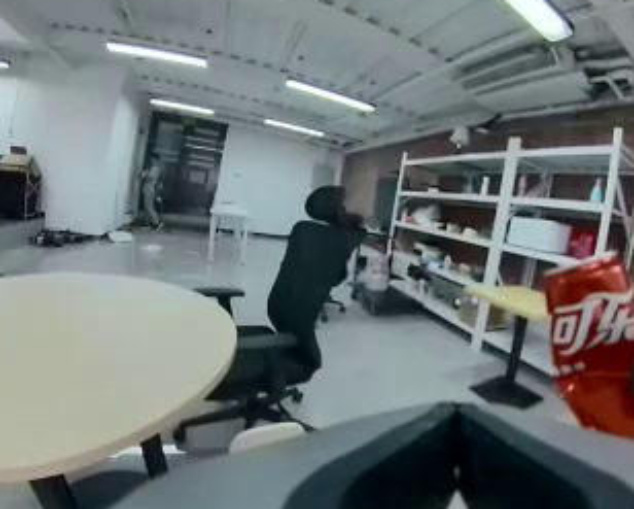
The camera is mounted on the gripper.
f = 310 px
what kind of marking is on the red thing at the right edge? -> white chinese characters
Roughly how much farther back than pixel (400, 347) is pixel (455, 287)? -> 92 centimeters
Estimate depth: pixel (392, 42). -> 255 centimeters
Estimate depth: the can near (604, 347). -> 12 centimeters
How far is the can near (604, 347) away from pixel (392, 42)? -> 322 centimeters
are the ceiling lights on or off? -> on
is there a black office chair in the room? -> yes, there is
